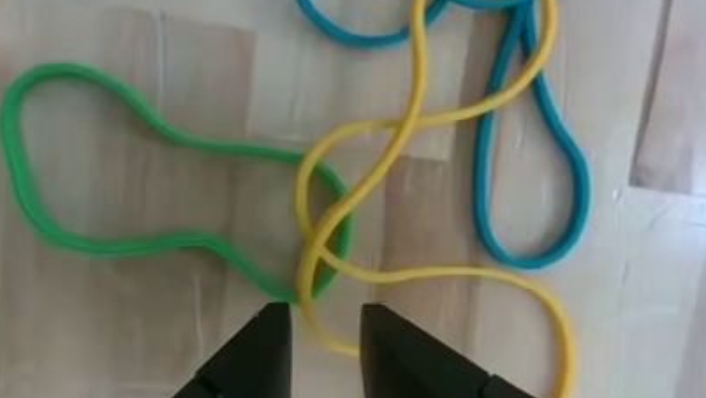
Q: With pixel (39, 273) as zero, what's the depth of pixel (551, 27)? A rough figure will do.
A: 0.02 m
